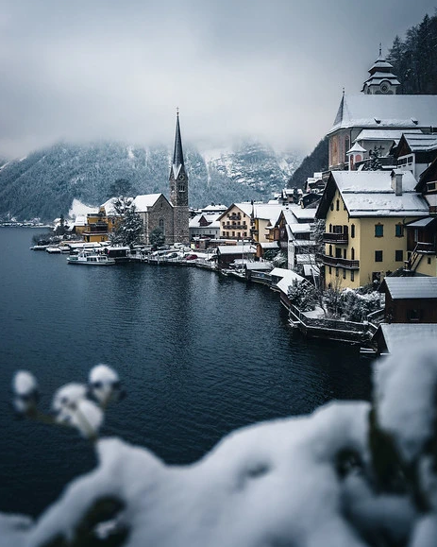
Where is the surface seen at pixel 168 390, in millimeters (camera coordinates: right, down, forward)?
(-2149, 5034, 20282)

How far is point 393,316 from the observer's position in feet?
77.2

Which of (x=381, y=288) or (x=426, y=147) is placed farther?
(x=426, y=147)

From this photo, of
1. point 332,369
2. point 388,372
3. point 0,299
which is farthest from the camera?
point 0,299

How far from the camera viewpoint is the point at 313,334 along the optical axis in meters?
27.4

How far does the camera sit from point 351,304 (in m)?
27.8

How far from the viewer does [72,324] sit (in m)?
32.9

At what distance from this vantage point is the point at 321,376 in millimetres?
21482

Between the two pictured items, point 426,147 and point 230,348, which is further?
point 426,147

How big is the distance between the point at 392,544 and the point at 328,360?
22135 mm

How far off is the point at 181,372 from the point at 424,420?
69.2 feet

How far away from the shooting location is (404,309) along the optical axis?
909 inches

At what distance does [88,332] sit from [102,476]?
29836mm

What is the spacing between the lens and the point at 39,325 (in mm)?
32594

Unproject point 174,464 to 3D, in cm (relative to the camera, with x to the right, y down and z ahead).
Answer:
(-133, 573, 1421)

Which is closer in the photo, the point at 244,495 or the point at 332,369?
the point at 244,495

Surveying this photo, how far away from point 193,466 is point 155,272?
59.5 m

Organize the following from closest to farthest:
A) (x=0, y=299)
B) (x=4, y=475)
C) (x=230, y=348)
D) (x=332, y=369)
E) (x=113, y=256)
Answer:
(x=4, y=475) → (x=332, y=369) → (x=230, y=348) → (x=0, y=299) → (x=113, y=256)

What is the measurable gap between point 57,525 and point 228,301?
37.9m

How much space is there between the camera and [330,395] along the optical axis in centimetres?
1940

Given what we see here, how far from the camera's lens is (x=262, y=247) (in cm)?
5678

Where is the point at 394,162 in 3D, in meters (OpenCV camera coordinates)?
(15.09, -9.52, 39.61)

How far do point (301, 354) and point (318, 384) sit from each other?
4.14 m
